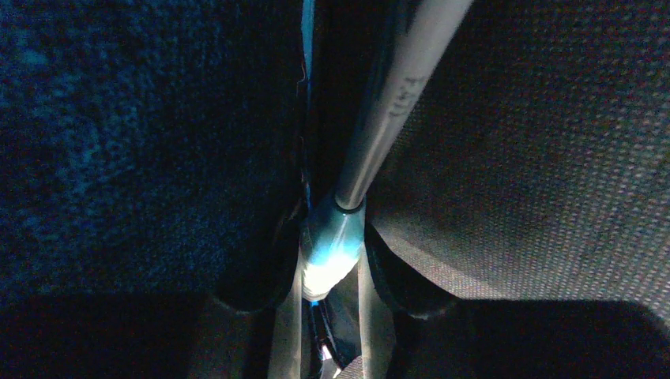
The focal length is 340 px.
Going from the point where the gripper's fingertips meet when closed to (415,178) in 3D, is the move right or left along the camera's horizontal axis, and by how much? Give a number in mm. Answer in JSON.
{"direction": "right", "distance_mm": 27}

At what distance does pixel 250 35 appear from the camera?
90 millimetres

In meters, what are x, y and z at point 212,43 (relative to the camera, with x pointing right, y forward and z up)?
(-0.030, 0.082, 0.035)

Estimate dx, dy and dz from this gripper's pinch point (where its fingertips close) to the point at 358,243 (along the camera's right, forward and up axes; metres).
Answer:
(0.008, -0.037, -0.001)

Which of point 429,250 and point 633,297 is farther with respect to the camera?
point 429,250

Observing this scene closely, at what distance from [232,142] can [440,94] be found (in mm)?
60

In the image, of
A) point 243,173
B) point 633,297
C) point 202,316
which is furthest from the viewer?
point 243,173

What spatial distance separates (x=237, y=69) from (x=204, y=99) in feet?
0.04

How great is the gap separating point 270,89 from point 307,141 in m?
0.03

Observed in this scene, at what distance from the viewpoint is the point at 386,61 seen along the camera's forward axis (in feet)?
0.20

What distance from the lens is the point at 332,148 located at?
116 mm

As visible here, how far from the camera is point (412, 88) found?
63 millimetres

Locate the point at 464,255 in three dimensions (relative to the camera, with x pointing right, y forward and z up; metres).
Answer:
(0.043, 0.115, -0.022)

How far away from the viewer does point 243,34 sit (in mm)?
88

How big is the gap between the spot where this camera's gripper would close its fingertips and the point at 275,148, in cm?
5.1

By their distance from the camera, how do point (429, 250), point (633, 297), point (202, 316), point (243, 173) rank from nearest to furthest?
point (202, 316) < point (633, 297) < point (243, 173) < point (429, 250)

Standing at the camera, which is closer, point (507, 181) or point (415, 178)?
point (507, 181)

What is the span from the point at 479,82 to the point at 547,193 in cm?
3.1

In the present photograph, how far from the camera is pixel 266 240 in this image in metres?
0.12

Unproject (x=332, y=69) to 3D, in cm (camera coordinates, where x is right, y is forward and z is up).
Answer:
(-0.2, 10.2, 3.6)

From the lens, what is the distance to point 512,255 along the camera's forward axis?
9.9 centimetres

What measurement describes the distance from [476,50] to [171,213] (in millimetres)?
86

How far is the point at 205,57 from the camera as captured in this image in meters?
0.08

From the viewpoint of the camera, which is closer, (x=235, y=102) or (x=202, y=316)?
(x=202, y=316)

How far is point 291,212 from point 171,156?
2.11 inches

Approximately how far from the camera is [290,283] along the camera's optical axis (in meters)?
0.08
